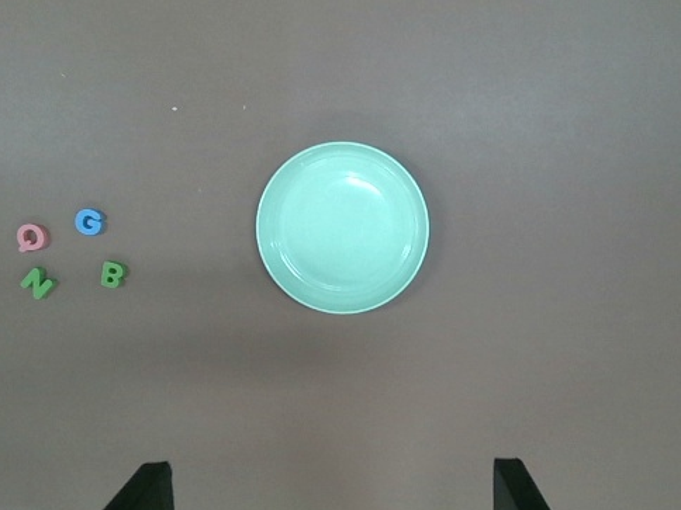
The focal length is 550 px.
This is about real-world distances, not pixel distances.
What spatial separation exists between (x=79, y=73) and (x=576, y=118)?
1.884 feet

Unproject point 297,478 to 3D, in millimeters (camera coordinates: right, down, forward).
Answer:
(-56, 290, 699)

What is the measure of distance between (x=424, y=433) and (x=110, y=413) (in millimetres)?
402

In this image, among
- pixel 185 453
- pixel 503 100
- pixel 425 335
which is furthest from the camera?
pixel 185 453

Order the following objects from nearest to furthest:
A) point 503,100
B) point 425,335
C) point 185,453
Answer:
point 503,100
point 425,335
point 185,453

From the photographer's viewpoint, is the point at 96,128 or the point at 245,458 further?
the point at 245,458

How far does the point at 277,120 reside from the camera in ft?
2.095

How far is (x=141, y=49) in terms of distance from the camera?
2.094 ft

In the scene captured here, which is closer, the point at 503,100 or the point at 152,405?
the point at 503,100

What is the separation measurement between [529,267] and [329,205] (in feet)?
0.818

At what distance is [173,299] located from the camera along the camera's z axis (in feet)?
2.223

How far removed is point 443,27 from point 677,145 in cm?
30.1

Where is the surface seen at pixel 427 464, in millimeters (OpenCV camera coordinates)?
(111, 269, 685)

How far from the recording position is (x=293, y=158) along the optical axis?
2.030 ft

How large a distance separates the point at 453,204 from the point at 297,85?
0.744ft

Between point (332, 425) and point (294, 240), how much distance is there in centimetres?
23.9

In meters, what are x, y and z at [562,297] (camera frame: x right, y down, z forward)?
(0.268, 0.051, 0.643)

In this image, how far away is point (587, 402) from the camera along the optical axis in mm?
659

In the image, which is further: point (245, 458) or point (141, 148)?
point (245, 458)

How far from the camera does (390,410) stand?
26.69 inches

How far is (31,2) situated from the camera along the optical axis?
2.099 ft

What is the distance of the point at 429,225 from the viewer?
2.109 feet

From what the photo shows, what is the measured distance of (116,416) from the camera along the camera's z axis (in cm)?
70.5
